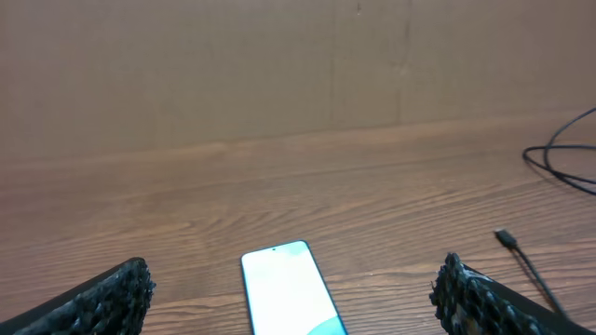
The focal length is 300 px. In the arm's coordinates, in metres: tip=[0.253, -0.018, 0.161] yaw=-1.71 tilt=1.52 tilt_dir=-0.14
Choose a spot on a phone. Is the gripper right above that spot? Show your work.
Phone: pixel (292, 310)
Going straight down, the gripper lands: below the picture
Gap right in the picture ≈ -0.010 m
Gap up in the picture ≈ 0.108 m
Picture right, in the arm's axes = (cos(yaw), sin(yaw)) = (cos(-1.71), sin(-1.71)) = (-0.139, -0.990)
Picture up, in the arm's axes = (-sin(yaw), cos(yaw)) = (0.990, -0.139)
Move = gap right × picture right + gap up × picture up = -0.010 × (-0.139, -0.990) + 0.108 × (0.990, -0.139) = (0.108, -0.005) m
Target = tip + move = (0.253, -0.018) + (0.108, -0.005) = (0.361, -0.023) m
Distance to move = √(0.108² + (-0.005)²) = 0.108 m
Lined up (within 0.02 m)? 0.108 ≥ 0.02, so no
